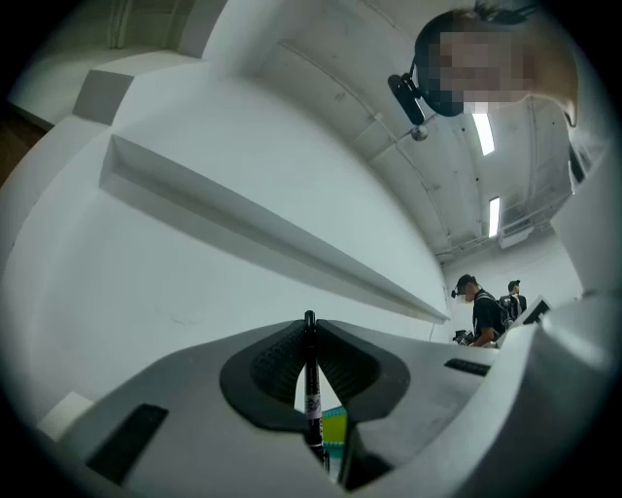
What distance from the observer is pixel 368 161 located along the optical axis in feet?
5.716

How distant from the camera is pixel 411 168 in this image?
66.25 inches

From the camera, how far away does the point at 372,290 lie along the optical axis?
1037mm

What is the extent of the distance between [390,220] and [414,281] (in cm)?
67.7

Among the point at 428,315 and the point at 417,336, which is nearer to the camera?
the point at 417,336

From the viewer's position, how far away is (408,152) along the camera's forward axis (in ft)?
5.454

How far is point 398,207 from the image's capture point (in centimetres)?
191.0

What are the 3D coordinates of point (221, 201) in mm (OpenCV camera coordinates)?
(-345, -182, 506)

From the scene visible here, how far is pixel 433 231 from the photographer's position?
2.610 meters

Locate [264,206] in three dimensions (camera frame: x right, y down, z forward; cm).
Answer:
(-16.5, -15.4, 51.4)

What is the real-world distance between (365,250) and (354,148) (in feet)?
5.042

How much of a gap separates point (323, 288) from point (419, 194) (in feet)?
7.799

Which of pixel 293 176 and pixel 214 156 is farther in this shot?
pixel 293 176

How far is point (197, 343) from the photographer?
0.357 m

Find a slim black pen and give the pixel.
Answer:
(311, 390)

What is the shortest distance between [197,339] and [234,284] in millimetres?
233

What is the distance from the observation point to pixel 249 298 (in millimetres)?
521

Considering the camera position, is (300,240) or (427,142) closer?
(300,240)
